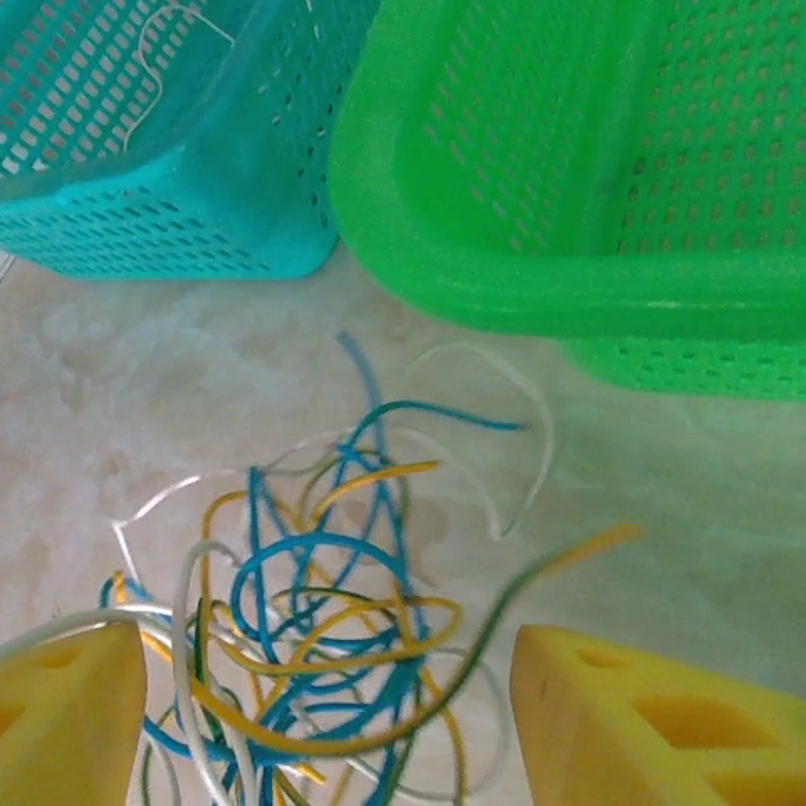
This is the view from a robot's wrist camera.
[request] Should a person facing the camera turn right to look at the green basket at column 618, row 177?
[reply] No.
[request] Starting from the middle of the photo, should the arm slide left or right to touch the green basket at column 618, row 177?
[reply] Right.
